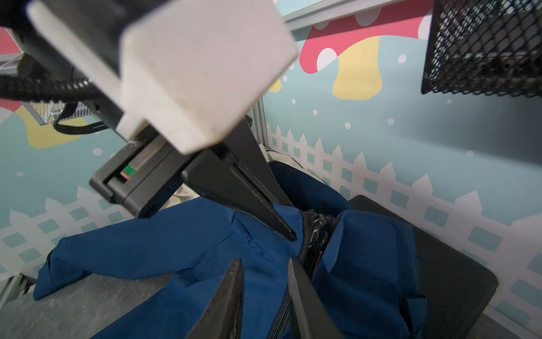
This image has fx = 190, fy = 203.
To end up at the blue cloth near [189, 241], should the zipper near [319, 223] be nudged left or right? left
Does a forward translation of 0.45 in carry the gripper's fingertips past the point level with the zipper near [319, 223]? (yes/no) no
Which way, closer to the camera or farther from it, must the zipper near [319, 223] be carried to arrive at the blue cloth near [189, 241]? farther
